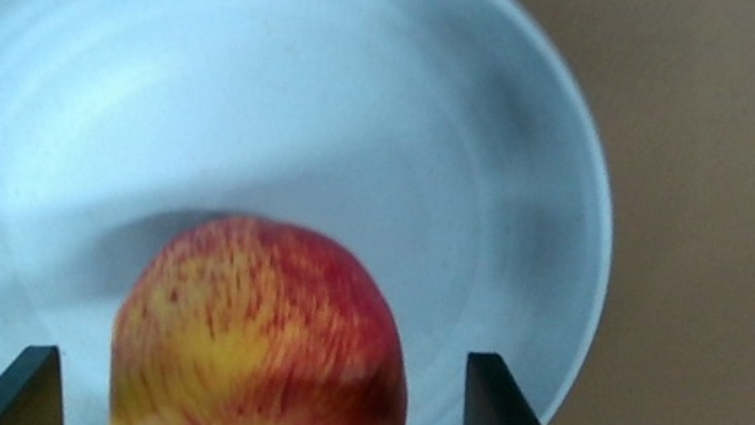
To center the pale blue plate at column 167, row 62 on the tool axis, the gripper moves 2.4 cm left and 7.9 cm up.
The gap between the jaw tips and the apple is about 2.9 cm.
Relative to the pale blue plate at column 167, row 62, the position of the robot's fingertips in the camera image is lower.
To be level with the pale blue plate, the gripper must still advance 1.1 cm.
